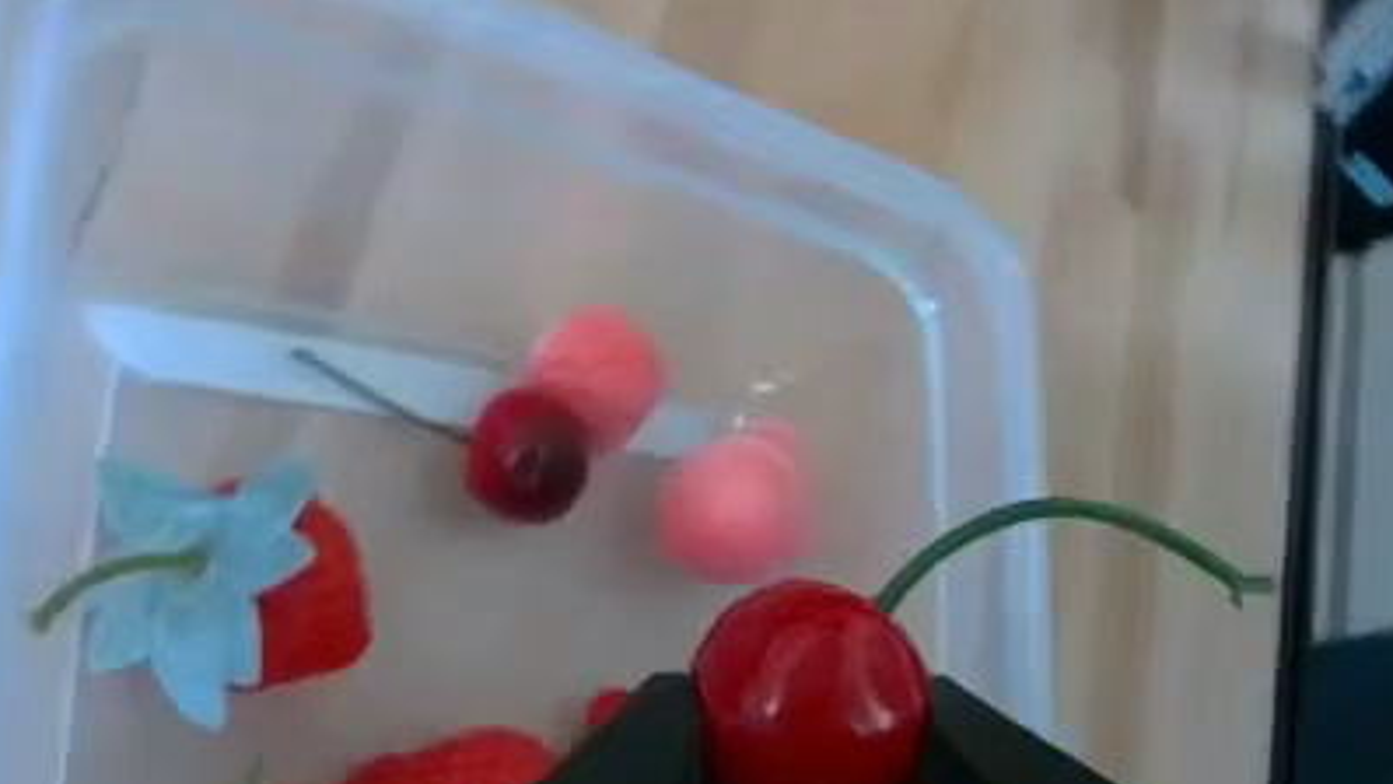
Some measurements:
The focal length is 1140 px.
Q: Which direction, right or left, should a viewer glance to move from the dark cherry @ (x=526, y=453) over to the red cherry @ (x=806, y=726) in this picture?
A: right
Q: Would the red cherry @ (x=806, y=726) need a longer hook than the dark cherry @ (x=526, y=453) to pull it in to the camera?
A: no
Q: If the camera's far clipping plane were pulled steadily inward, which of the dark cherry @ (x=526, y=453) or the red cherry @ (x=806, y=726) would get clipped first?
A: the dark cherry
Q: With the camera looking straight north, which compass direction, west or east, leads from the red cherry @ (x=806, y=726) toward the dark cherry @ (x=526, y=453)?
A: west
